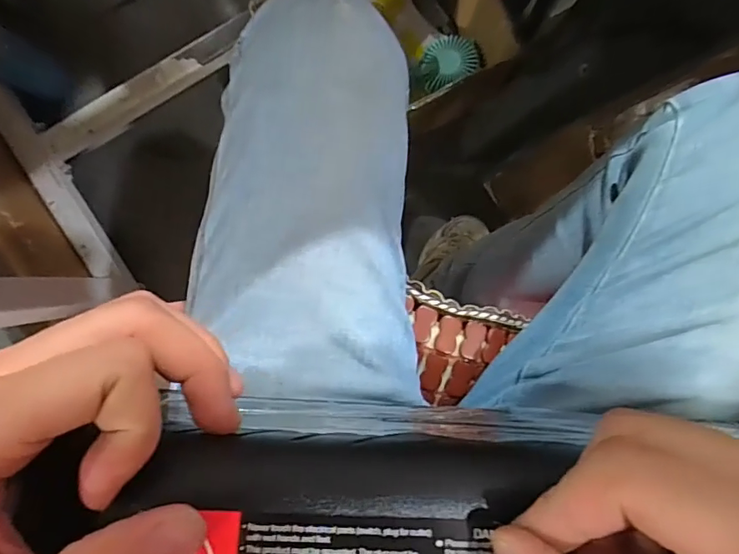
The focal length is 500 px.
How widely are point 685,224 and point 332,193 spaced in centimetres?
21.9

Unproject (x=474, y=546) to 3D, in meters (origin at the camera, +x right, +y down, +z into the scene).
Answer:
(0.031, 0.080, 0.147)

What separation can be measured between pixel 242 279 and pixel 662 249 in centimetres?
26.1

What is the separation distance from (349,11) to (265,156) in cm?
10.8

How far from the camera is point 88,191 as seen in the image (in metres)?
0.857

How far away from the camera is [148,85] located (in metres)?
0.779

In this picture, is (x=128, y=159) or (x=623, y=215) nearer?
(x=623, y=215)

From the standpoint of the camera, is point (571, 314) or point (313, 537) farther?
point (571, 314)

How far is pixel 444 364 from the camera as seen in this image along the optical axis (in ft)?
1.256

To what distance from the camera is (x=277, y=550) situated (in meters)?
0.142

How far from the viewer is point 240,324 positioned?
29.3cm

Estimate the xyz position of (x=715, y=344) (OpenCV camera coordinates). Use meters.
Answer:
(0.204, 0.040, 0.296)

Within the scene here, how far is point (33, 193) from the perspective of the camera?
77.5 cm

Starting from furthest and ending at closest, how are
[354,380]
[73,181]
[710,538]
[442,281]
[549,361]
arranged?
1. [73,181]
2. [442,281]
3. [549,361]
4. [354,380]
5. [710,538]

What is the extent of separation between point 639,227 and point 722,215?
0.147ft

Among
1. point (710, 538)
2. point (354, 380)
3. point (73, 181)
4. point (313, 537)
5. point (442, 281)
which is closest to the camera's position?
point (710, 538)

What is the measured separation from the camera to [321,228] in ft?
0.961

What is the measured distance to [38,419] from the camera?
122mm

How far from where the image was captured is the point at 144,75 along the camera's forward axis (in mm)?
768

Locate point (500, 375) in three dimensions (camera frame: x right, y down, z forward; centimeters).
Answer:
(9.4, 7.1, 35.9)

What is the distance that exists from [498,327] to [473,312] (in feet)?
0.072

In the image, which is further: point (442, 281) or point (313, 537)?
point (442, 281)
